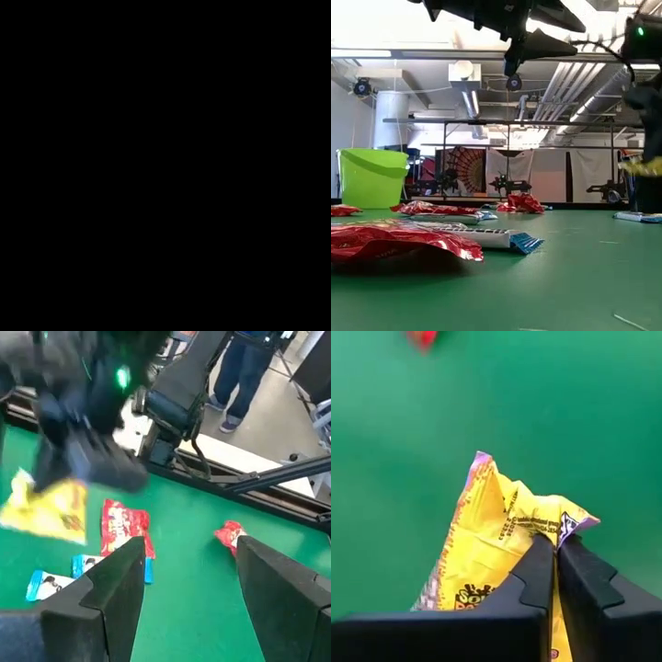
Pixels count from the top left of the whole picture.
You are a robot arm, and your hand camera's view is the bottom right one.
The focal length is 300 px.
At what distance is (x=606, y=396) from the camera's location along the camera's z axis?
0.197 meters

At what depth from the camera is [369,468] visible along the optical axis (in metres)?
0.235

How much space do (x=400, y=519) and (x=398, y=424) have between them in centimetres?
7.1

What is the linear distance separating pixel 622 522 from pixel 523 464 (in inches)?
3.02

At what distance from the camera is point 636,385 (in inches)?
7.56

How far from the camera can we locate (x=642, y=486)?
0.614 ft

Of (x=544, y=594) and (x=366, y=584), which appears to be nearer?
(x=544, y=594)

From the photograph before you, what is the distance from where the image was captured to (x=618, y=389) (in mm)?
195

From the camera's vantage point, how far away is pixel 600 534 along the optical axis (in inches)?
7.54

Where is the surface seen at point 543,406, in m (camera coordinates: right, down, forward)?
(0.033, -0.063, 0.206)

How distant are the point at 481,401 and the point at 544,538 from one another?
14.6cm

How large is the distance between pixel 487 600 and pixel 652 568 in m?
0.159

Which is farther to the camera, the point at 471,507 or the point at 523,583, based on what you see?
the point at 471,507

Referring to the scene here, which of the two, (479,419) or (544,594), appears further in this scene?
(479,419)

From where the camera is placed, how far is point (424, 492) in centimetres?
22.3

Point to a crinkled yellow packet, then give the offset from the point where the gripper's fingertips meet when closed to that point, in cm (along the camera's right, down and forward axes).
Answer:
[496,547], offset (-2.2, 0.1, 0.7)

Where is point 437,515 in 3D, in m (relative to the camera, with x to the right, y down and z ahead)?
(-0.041, 0.013, 0.220)

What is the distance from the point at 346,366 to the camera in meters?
0.246
